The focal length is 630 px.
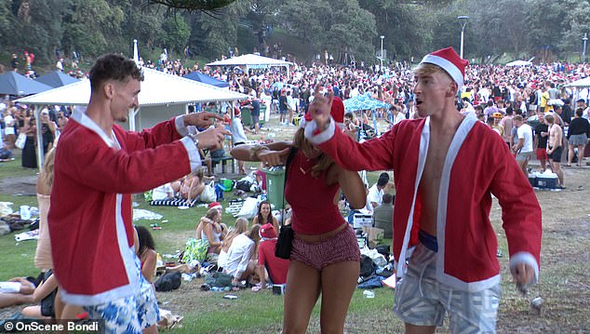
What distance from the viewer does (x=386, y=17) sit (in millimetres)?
69375

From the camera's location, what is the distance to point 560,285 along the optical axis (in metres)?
7.12

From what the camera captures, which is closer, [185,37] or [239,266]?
[239,266]

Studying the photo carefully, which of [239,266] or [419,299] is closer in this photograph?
[419,299]

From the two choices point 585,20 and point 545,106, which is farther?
point 585,20

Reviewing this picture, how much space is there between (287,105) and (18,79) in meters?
11.9

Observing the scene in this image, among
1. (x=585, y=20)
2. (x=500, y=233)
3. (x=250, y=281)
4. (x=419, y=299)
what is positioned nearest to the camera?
(x=419, y=299)

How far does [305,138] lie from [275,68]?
50326 millimetres

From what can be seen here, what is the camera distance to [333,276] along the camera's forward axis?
3828 millimetres

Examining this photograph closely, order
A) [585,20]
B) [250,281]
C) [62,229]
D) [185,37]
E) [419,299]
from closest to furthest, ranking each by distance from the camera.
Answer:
[62,229] → [419,299] → [250,281] → [185,37] → [585,20]

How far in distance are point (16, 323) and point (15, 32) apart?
120ft

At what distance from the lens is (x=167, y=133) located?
385 cm

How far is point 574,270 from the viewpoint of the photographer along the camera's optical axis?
7.95 m

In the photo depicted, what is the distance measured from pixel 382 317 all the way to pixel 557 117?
12763 millimetres

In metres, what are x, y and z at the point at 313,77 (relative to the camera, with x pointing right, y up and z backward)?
(1.25, 6.14, -43.44)

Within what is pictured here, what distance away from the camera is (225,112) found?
75.3ft

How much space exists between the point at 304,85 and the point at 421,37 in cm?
3895

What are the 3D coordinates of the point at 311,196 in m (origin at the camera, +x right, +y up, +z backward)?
(0.10, -0.18, -3.87)

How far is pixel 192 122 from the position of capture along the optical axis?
380cm

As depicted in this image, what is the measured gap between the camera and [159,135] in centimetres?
384

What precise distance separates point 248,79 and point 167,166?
3263 centimetres

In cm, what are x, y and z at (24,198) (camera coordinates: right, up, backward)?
(-615, -72, -1438)

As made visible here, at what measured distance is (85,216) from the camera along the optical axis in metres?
2.85
